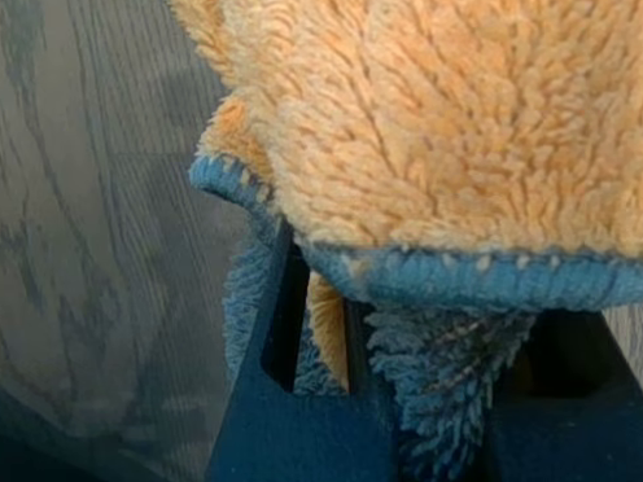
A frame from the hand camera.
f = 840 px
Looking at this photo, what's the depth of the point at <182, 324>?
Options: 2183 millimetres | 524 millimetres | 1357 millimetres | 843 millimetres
524 millimetres
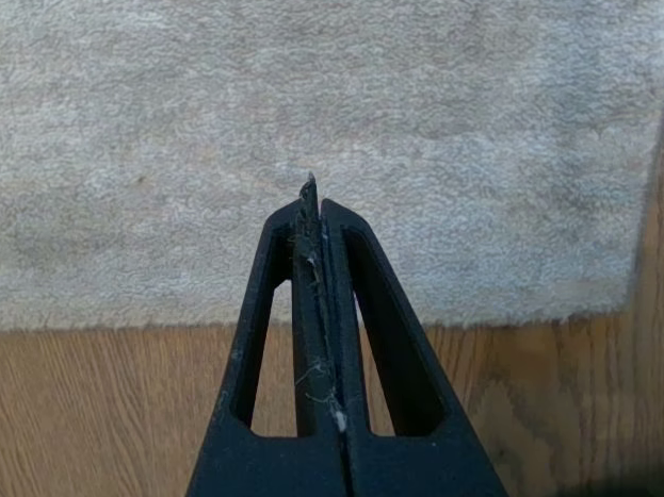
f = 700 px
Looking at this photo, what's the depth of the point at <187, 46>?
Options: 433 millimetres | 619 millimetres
433 millimetres
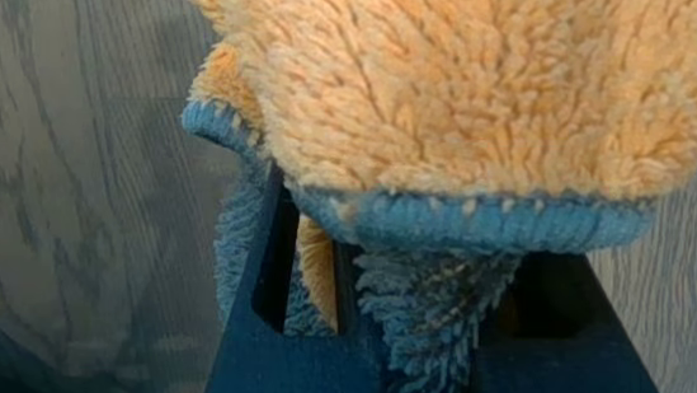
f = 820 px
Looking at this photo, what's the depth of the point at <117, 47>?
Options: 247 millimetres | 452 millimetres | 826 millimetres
452 millimetres
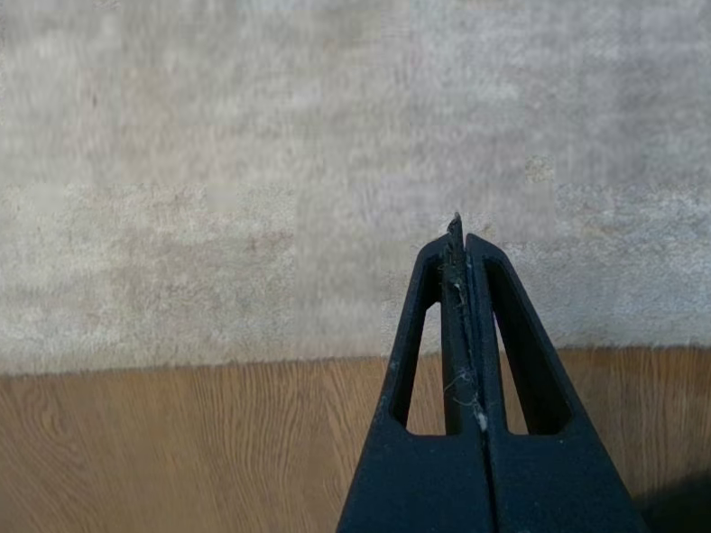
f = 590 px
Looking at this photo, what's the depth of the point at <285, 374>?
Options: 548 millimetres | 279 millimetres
548 millimetres
